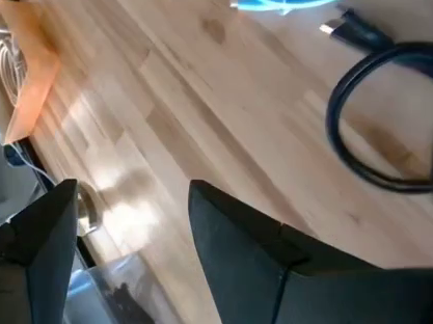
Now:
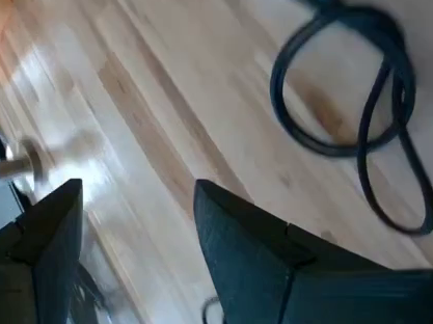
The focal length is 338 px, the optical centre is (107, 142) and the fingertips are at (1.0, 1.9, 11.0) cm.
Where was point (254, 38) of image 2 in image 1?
[303, 80]
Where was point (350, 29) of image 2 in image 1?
[407, 68]
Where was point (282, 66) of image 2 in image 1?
[338, 101]
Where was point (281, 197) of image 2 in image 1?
[352, 234]
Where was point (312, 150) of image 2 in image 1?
[379, 186]
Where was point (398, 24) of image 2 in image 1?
out of view
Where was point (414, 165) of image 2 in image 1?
out of view
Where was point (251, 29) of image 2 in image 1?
[299, 72]
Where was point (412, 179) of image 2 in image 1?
out of view
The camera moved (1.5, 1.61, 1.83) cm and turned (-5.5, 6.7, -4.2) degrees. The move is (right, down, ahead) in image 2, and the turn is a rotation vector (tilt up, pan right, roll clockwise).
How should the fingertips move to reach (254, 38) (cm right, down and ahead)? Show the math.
In image 1: (303, 80)
Lens distortion: small
With the camera's turn undone = (303, 80) rotated by (5.5, -6.7, 4.2) degrees = (261, 63)
Parallax in y = 63 - 38 = 25 px
Pixels from centre = 63 - 142 = -79 px
Depth = (focal length * move down - pixels from centre * move ahead) / parallax = (338 * 1.61 - (-79) * 1.83) / 25 = (544.18 - (-144.57)) / 25 = 688.75 / 25 = 27.6 cm
Right of the camera: about 12.2 cm
Down from the camera: about -8.5 cm
From the fingertips = (right, down, depth) - fingertips = (12.2, -8.5, 27.6) - (1.0, 1.9, 11.0) = (11.2, -10.4, 16.6) cm
Between the fingers? no
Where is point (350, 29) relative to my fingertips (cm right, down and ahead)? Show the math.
In image 1: (407, 68)
Lens distortion: small
With the camera's turn undone = (407, 68) rotated by (5.5, -6.7, 4.2) degrees = (353, 61)
Parallax in y = 61 - 29 = 32 px
Pixels from centre = 61 - 142 = -81 px
Depth = (focal length * move down - pixels from centre * move ahead) / parallax = (338 * 1.61 - (-81) * 1.83) / 32 = (544.18 - (-148.23)) / 32 = 692.41 / 32 = 21.6 cm
Right of the camera: about 15.8 cm
Down from the camera: about -7.3 cm
From the fingertips = (right, down, depth) - fingertips = (15.8, -7.3, 21.6) - (1.0, 1.9, 11.0) = (14.8, -9.2, 10.6) cm
Between the fingers? no
